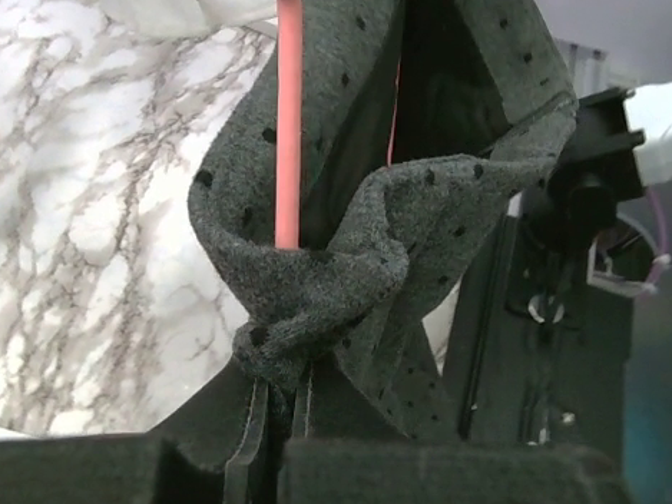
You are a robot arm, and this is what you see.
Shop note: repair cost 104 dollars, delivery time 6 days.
Operator: Depth check: which is nearer the camera, the spot at (432, 201) or the point at (172, 3)?
Robot: The spot at (432, 201)
Operator: For the log: distance between the spot at (432, 201) and the point at (232, 234) in cm?
Robot: About 4.8 centimeters
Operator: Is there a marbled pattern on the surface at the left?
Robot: Yes, it's marbled.
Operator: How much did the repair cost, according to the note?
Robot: 104 dollars
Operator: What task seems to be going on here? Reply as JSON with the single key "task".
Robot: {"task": "gripping and handling a piece of dark spotted fabric"}
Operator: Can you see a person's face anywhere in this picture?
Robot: No, there is no face in view.
